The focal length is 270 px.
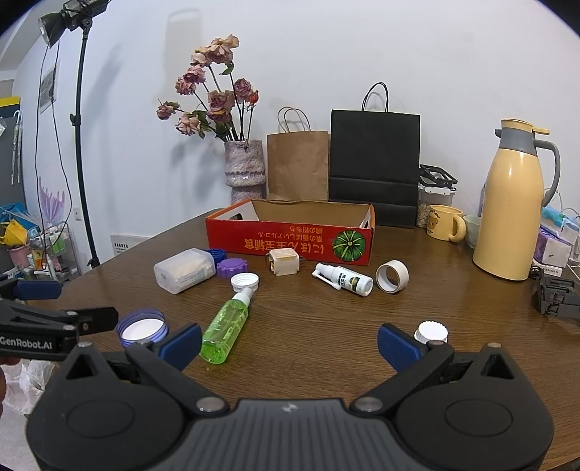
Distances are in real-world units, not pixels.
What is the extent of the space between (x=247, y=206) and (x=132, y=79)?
3.213 feet

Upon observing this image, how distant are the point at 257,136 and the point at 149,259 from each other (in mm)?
577

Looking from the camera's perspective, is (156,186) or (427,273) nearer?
(427,273)

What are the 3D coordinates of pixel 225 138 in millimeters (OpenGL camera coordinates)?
(-215, 404, -798)

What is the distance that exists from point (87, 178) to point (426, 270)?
1720 millimetres

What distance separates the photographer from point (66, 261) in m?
1.444

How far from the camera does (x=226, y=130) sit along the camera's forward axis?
0.776m

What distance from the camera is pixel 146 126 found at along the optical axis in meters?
0.973

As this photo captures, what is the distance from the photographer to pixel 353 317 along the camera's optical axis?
33.9cm

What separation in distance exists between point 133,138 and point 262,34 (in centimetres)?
75.0

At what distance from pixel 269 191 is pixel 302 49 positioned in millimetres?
524

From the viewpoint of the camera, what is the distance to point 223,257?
1.596ft

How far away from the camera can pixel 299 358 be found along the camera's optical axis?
27.3cm

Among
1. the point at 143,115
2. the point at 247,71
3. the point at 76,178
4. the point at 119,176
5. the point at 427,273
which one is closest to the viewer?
the point at 427,273

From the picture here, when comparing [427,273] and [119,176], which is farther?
[119,176]

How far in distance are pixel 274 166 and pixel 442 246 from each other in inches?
22.37

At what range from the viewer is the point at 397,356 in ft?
0.366

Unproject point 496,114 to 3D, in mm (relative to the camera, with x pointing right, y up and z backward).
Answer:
(667, 479, -584)

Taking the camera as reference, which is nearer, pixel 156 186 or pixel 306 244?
pixel 306 244

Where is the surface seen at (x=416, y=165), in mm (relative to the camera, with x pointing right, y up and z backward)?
(343, 263, -647)

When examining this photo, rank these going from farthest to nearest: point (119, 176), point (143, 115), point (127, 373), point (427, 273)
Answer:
point (119, 176) → point (143, 115) → point (427, 273) → point (127, 373)

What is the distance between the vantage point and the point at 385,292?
396 mm

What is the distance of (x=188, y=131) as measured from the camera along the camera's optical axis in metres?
0.703
